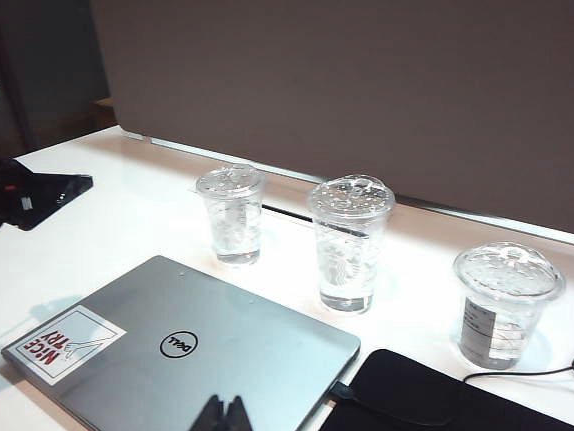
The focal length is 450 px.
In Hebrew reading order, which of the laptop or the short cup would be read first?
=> The short cup
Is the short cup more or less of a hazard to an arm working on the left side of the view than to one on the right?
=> Less
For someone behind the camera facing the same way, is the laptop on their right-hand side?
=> No
